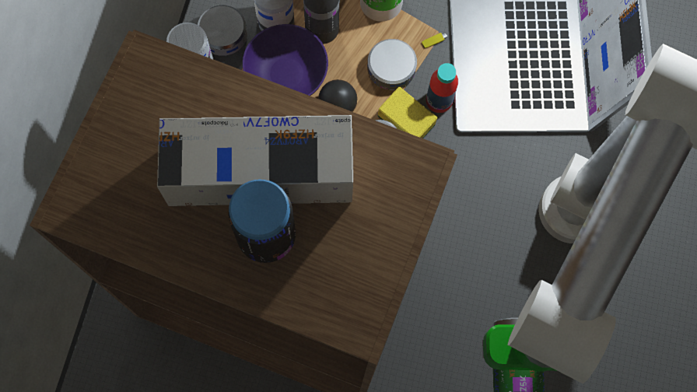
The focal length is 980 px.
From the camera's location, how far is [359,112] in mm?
1687

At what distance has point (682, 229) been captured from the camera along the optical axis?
1.639 meters

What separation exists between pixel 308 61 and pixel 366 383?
704 millimetres

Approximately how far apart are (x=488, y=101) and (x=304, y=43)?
1.096 ft

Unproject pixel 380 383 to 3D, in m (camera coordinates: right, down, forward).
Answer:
(0.050, 0.300, 1.559)

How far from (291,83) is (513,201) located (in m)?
0.432

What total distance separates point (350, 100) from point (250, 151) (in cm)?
67.3

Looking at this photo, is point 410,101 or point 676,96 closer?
point 676,96

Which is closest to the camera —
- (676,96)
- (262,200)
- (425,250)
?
(262,200)

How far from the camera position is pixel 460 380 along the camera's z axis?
156.3 cm

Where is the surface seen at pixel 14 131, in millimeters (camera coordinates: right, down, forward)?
(-592, -115, 1729)

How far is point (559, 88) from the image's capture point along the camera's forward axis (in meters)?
1.695

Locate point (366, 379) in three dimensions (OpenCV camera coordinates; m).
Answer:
(0.021, 0.215, 1.144)

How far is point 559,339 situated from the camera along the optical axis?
1.089 m

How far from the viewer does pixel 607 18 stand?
63.93 inches

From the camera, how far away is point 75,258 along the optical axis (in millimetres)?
1172

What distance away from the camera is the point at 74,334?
2371 millimetres

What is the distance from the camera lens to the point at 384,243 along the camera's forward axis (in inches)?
40.41

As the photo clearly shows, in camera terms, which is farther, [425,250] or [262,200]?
[425,250]

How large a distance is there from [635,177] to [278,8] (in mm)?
770

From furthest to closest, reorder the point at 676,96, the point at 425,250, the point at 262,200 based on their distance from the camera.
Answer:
the point at 425,250 → the point at 676,96 → the point at 262,200

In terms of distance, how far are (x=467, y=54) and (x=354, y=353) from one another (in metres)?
0.852

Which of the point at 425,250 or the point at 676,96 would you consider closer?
the point at 676,96
